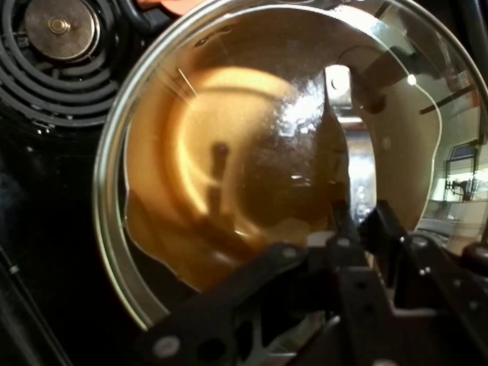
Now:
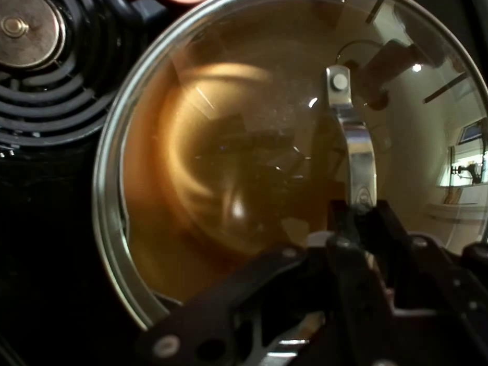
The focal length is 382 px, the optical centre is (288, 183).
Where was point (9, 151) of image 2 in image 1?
[45, 129]
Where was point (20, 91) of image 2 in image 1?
[59, 79]
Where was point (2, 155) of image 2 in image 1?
[39, 131]
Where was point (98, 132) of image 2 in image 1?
hidden
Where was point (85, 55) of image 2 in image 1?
[113, 52]
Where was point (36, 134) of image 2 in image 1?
[70, 117]
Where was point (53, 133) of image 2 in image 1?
[82, 117]
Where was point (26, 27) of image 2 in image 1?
[68, 27]
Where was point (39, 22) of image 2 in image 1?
[79, 22]
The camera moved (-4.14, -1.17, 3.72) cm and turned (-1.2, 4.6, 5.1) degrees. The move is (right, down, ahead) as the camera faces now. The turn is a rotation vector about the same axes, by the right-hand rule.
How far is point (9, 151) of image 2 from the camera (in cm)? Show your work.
In image 1: (45, 129)
Lens distortion: small
Corrected for the turn = (45, 129) rotated by (1.2, -4.6, -5.1) degrees = (-6, 142)
Disparity in x = -6 - 9 = -15 px
Pixels from centre = -6 - 288 = -294 px
Depth = (focal length * move right - pixels from centre * move ahead) / disparity = (382 * (-4.14) - (-294) * 3.72) / (-15) = (-1581.48 - (-1093.68)) / (-15) = -487.8 / (-15) = 32.5 cm
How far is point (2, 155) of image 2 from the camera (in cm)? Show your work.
In image 1: (39, 131)
Lens distortion: small
Corrected for the turn = (39, 131) rotated by (1.2, -4.6, -5.1) degrees = (-12, 145)
Disparity in x = -12 - 2 = -14 px
Pixels from centre = -12 - 288 = -300 px
Depth = (focal length * move right - pixels from centre * move ahead) / disparity = (382 * (-4.14) - (-300) * 3.72) / (-14) = (-1581.48 - (-1116)) / (-14) = -465.48 / (-14) = 33.2 cm
